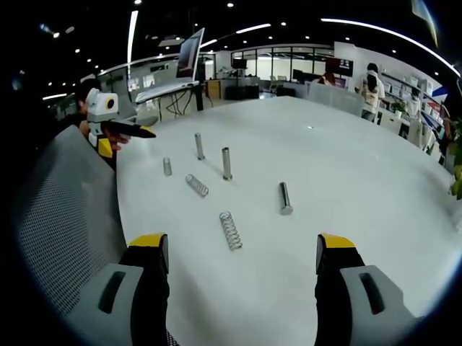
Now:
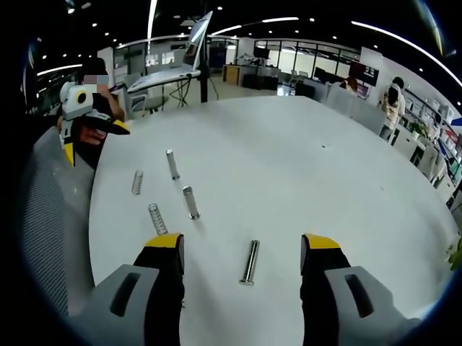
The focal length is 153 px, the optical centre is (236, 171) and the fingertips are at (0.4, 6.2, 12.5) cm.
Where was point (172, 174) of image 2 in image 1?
[198, 155]
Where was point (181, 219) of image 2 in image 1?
[216, 183]
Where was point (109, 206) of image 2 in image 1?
[142, 189]
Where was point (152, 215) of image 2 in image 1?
[191, 184]
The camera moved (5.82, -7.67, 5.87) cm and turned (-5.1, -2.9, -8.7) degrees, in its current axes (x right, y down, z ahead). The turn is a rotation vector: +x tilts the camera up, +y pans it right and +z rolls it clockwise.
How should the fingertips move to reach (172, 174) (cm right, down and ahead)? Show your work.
Match in image 1: (198, 155)
Lens distortion: small
Corrected for the turn = (198, 155) rotated by (5.1, 2.9, 8.7) degrees = (209, 136)
Parallax in y = 136 − 174 = -38 px
Pixels from centre = 136 − 171 = -35 px
Depth = (focal length × move down − pixels from centre × move ahead) ÷ parallax = (153 × (-7.67) − (-35) × 5.87) ÷ (-38) = (-1173.51 − (-205.45)) ÷ (-38) = -968.06 ÷ (-38) = 25.5 cm
Right of the camera ≈ -11.2 cm
Down from the camera ≈ 0.5 cm
Offset = (right, down, depth) − fingertips = (-11.2, 0.5, 25.5) − (0.4, 6.2, 12.5) = (-11.6, -5.7, 13.0) cm
Between the fingers? no
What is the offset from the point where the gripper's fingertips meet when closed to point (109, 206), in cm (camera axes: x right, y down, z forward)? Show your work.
Match in image 1: (142, 189)
Lens distortion: too large to triangulate
Depth by eye ≈ 19.8 cm
Right of the camera ≈ -22.7 cm
Down from the camera ≈ 6.3 cm
Offset = (right, down, depth) − fingertips = (-22.7, 6.3, 19.8) − (0.4, 6.2, 12.5) = (-23.1, 0.1, 7.3) cm
Between the fingers? no
